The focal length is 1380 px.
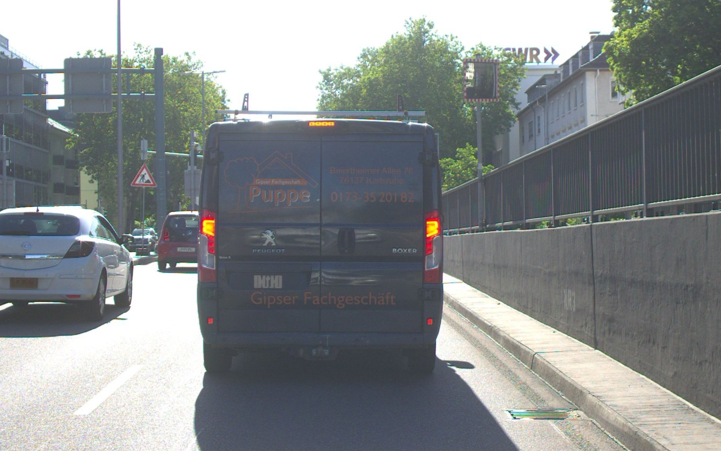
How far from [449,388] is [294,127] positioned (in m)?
2.47

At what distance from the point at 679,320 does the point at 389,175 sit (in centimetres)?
265

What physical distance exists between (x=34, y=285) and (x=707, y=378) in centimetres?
959

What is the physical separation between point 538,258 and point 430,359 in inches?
201

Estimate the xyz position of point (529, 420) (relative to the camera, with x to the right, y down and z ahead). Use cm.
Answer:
(119, 136, 978)

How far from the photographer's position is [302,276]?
11022 mm

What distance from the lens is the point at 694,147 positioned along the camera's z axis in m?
10.5

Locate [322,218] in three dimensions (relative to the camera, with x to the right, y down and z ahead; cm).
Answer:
(-30, -5, 1098)

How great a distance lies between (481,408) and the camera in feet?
34.0

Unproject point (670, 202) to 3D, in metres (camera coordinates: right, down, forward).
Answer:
(2.53, -0.19, 11.30)

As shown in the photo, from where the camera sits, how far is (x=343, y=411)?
32.8 ft

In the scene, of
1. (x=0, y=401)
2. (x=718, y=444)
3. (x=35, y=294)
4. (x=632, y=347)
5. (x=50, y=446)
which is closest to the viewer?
(x=718, y=444)

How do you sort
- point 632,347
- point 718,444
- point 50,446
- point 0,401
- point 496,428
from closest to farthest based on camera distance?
point 718,444 < point 50,446 < point 496,428 < point 0,401 < point 632,347

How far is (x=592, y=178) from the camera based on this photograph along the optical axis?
14.8m

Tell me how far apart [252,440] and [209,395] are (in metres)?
2.10

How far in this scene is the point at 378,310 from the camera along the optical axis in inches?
435

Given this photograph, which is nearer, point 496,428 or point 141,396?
point 496,428

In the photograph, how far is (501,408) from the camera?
10.3m

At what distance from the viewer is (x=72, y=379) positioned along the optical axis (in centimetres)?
1175

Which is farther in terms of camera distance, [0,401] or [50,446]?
[0,401]

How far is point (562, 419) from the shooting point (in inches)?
385

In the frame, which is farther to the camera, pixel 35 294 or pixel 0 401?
pixel 35 294

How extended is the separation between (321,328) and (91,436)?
2511mm
